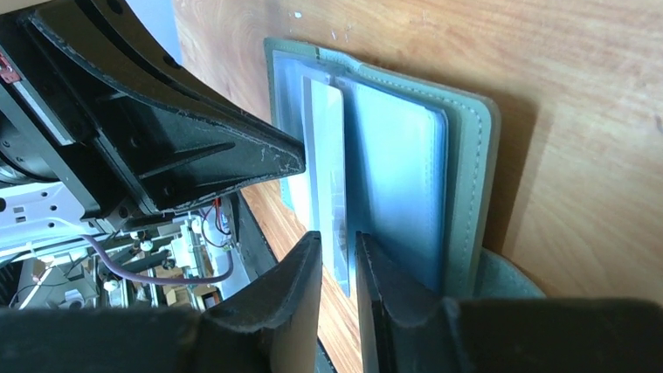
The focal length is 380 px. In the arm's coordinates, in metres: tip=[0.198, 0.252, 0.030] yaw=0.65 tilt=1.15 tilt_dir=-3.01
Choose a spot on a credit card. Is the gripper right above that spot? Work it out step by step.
Credit card: pixel (328, 162)
Spot straight below the gripper: (338, 236)
Gap right in the picture ≈ -0.011 m
Gap up in the picture ≈ 0.028 m
Picture right, in the arm's axes = (cos(yaw), sin(yaw)) = (cos(0.65), sin(0.65)) = (0.796, 0.605)
Picture up, in the arm's axes = (-sin(yaw), cos(yaw)) = (-0.605, 0.796)
Move = gap right × picture right + gap up × picture up = -0.011 × (0.796, 0.605) + 0.028 × (-0.605, 0.796) = (-0.026, 0.016) m
New position = tip + move = (0.198, 0.252) + (-0.026, 0.016) = (0.172, 0.268) m
Length of the move = √((-0.026)² + 0.016²) = 0.031 m
Lined up (within 0.02 m)? 0.031 ≥ 0.02, so no
